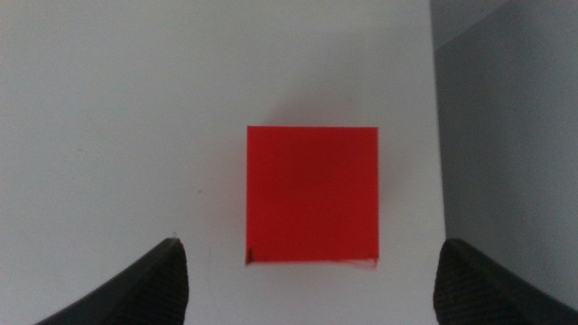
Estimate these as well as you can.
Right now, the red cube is 1.6 in from the gripper tips.
